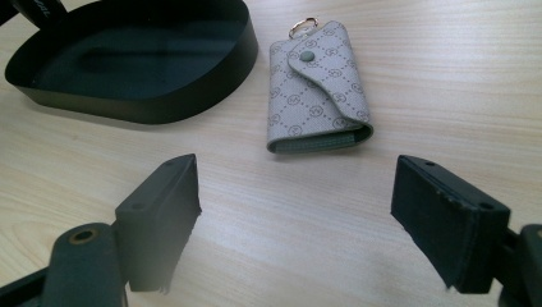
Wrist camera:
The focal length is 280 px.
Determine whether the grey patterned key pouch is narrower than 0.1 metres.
yes

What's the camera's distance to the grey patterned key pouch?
about 0.174 metres

